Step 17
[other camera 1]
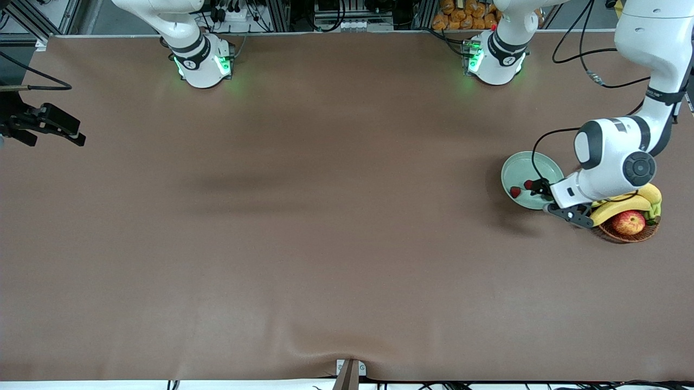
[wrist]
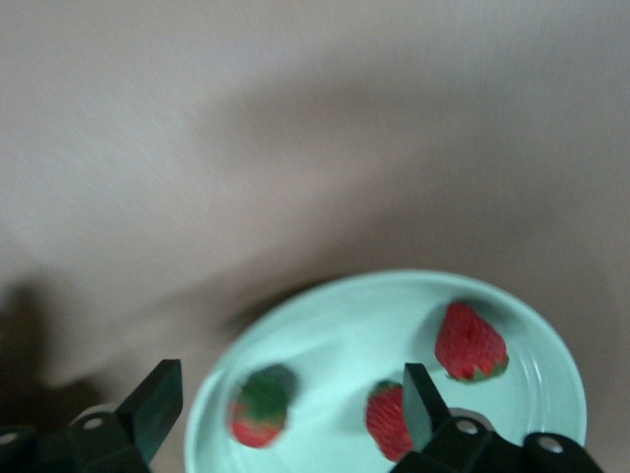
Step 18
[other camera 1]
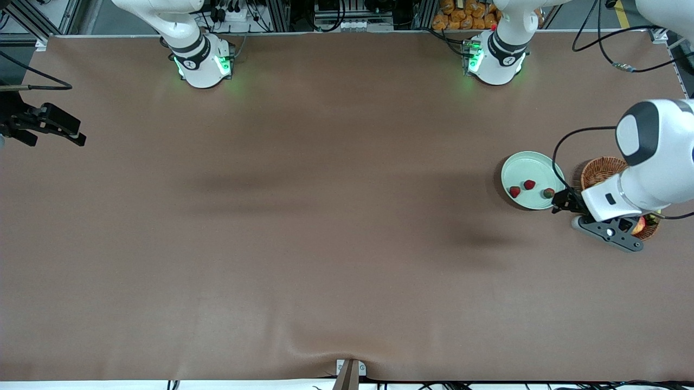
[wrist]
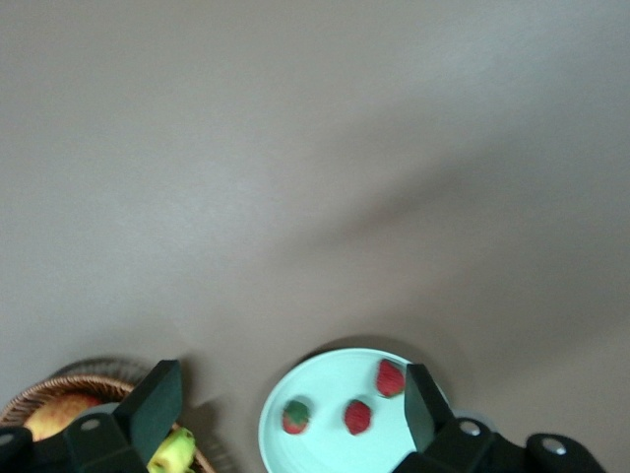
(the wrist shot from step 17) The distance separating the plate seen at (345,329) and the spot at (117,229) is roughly 11.8cm.
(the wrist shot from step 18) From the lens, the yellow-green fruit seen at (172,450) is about 35.6cm away.
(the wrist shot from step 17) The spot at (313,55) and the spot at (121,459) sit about 15.3cm from each other.
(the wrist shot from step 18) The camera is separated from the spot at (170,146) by 36.6cm.
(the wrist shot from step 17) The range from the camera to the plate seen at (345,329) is 19.2cm.
